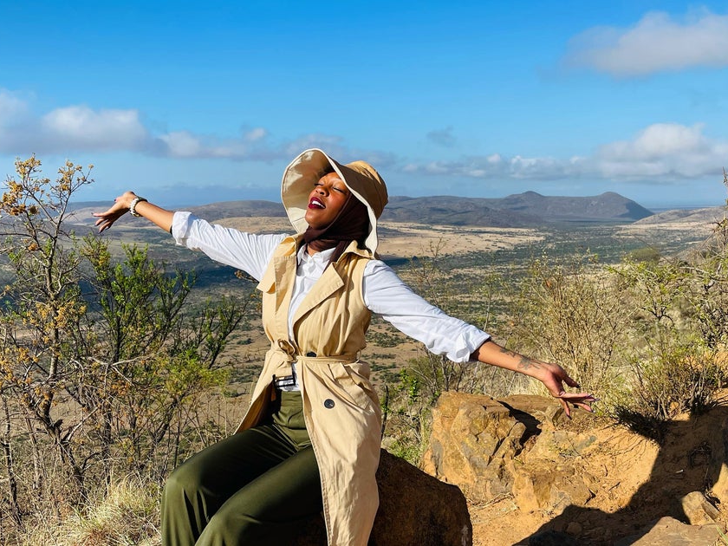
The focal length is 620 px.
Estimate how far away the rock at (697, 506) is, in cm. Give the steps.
Edge pixels: (682, 510), (718, 510)
Physical size ≈ 21.0 cm
Size in pixels = 718 - 682 = 36 px
Distance from the camera = focal length × physical size / size in pixels = 620 × 21.0 / 36 = 361.7 cm
